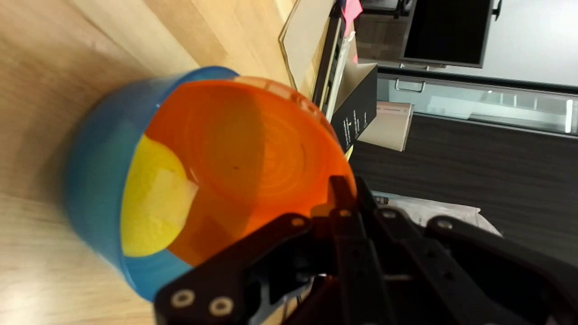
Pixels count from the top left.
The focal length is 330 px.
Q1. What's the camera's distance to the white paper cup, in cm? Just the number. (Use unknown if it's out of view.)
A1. unknown

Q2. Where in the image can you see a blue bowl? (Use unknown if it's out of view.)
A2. x=97, y=181

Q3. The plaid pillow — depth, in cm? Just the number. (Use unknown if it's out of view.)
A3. unknown

